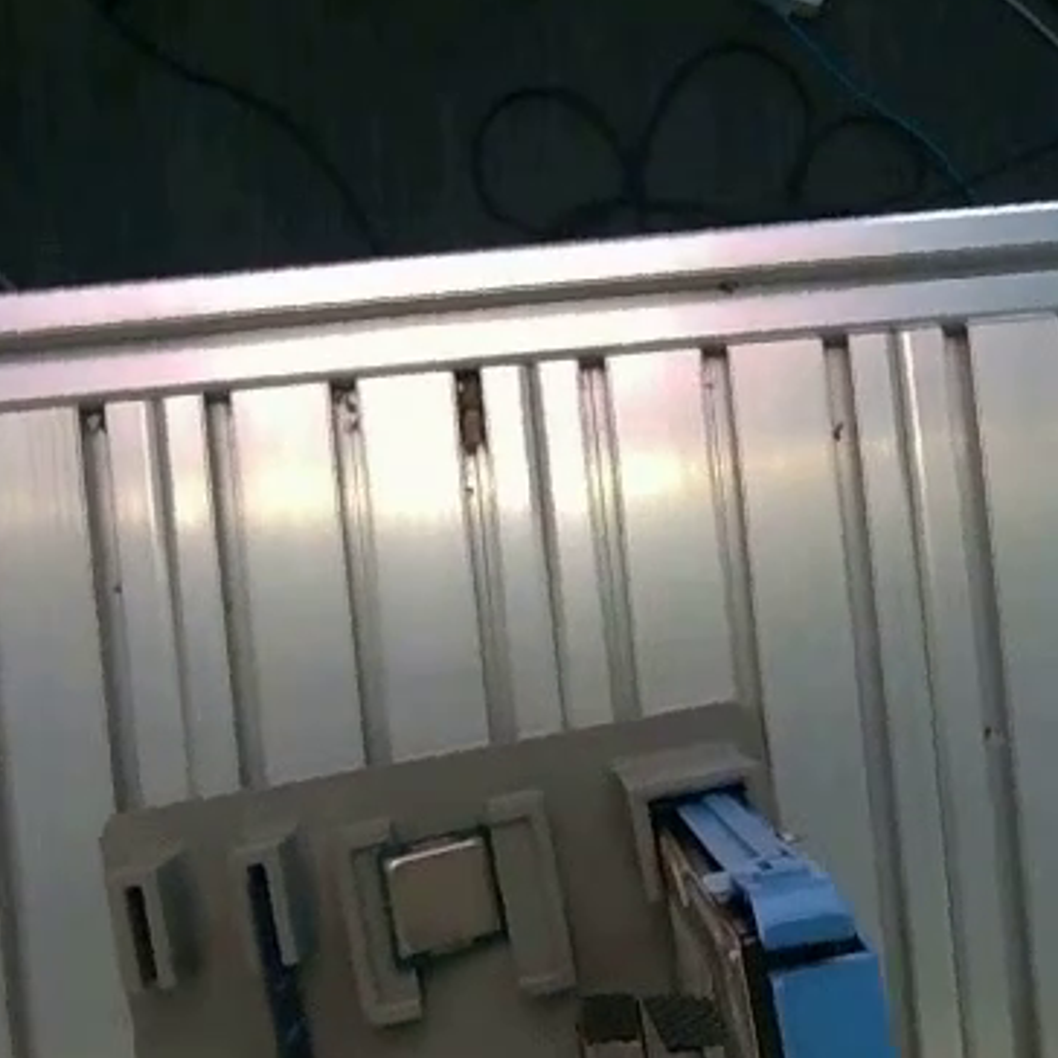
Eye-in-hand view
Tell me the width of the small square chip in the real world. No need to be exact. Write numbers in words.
Three centimetres.
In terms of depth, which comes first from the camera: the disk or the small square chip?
The disk.
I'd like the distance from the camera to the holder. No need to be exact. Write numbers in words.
Thirty-five centimetres.
